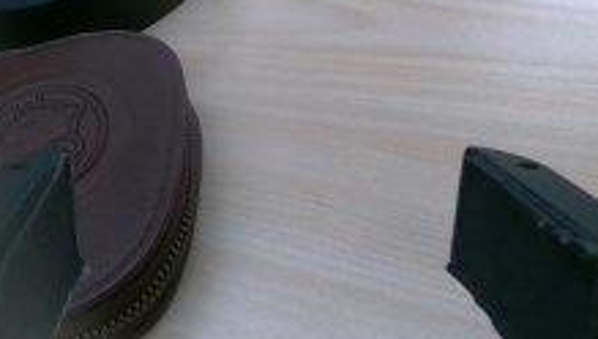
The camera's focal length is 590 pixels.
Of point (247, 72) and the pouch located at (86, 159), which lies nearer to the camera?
the pouch located at (86, 159)
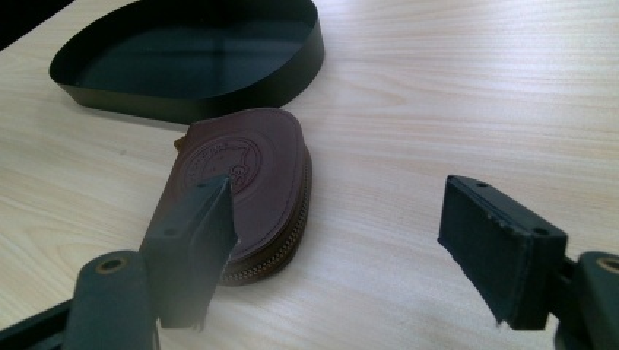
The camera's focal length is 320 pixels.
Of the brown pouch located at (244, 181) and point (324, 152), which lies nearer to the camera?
the brown pouch located at (244, 181)
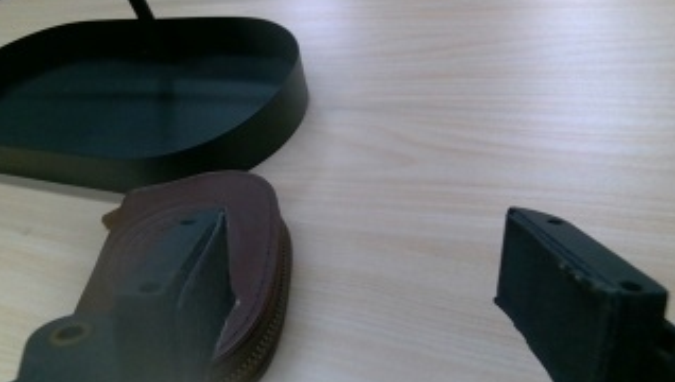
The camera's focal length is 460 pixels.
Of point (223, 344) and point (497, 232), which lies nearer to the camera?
point (223, 344)
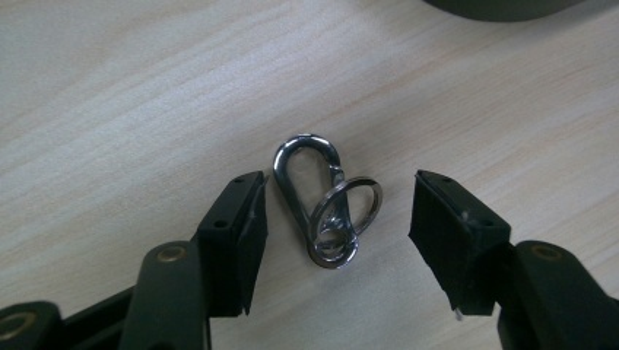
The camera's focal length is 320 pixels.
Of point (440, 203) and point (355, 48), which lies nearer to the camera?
point (440, 203)
